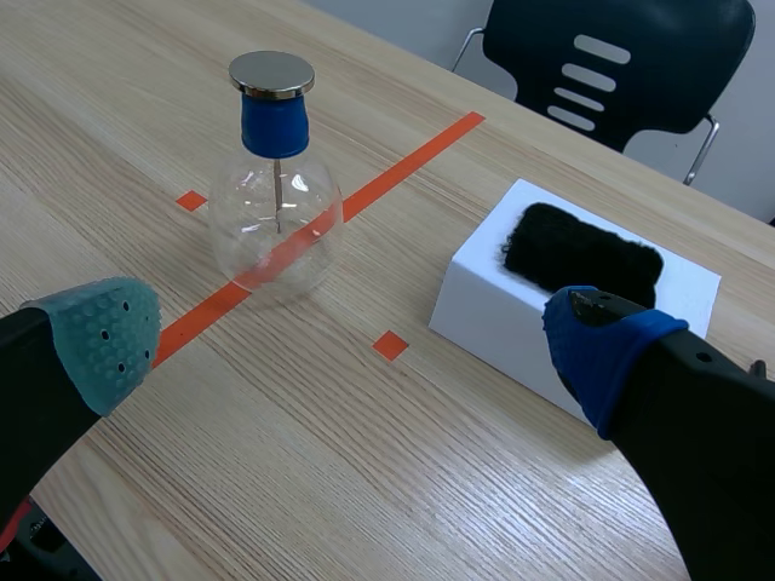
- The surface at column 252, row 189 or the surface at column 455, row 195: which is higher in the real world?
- the surface at column 252, row 189
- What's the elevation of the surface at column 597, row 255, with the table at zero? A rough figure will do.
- 86 millimeters
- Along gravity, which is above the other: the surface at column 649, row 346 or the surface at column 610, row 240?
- the surface at column 649, row 346
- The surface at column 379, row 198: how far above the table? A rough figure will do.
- 0 millimeters
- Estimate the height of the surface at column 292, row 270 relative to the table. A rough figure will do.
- 34 millimeters
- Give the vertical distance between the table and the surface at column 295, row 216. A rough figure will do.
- 77 millimeters
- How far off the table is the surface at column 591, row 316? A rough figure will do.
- 218 millimeters
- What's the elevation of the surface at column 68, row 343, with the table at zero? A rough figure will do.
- 207 millimeters
